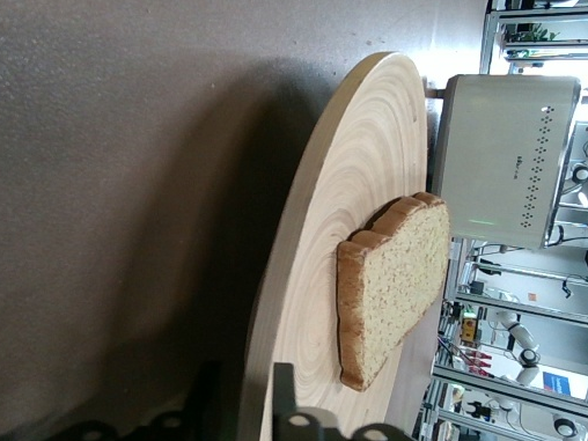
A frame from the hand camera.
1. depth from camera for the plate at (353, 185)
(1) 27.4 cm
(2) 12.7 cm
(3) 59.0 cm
1
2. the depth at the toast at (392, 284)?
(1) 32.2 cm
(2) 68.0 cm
1
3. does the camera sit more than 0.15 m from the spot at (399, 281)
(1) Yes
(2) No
1
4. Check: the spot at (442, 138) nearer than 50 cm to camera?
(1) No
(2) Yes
1
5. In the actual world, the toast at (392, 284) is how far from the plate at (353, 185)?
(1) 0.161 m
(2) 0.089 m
2
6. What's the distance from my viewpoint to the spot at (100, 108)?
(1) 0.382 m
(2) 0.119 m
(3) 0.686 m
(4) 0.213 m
2
